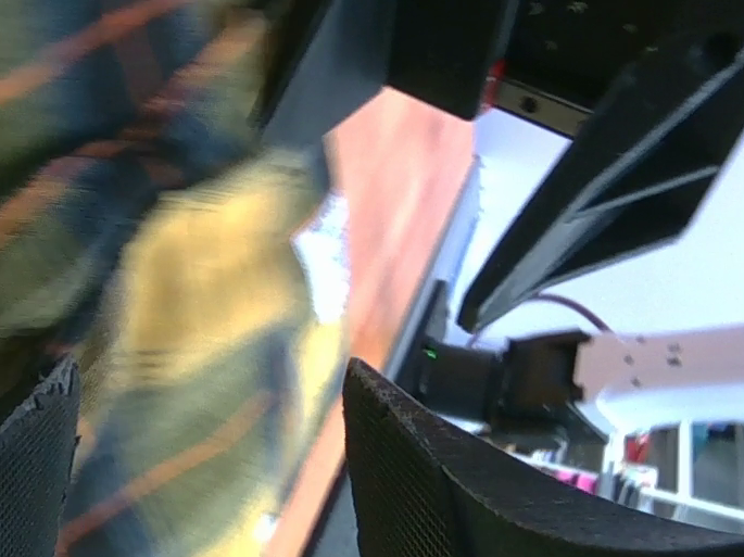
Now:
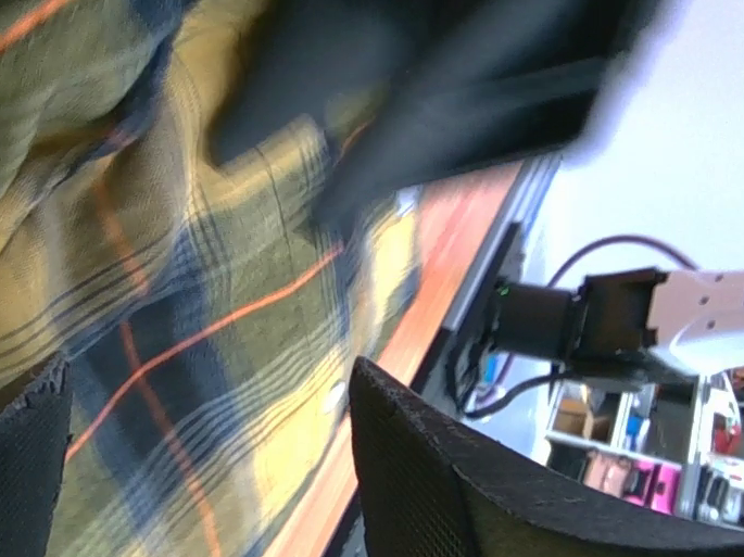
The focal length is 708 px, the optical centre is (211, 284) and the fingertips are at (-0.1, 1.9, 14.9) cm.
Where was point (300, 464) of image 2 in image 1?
out of view
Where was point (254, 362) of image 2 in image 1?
[178, 514]
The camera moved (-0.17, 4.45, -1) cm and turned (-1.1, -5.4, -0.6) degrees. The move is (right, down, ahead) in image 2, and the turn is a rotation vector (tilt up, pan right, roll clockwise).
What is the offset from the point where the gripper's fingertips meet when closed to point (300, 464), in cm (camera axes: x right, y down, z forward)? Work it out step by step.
In image 1: out of view, so can't triangulate
Estimated depth ≈ 27.0 cm
Right of the camera = (x − centre x) × depth ÷ focal length = (300 − 211) × 27.0 ÷ 708 = 3.4 cm
Down from the camera = (y − centre y) × depth ÷ focal length = (464 − 284) × 27.0 ÷ 708 = 6.9 cm
Offset = (right, down, depth) − fingertips = (3.4, 6.9, 27.0) − (-0.1, 1.9, 14.9) = (3.5, 5.0, 12.1) cm
Between the fingers? no
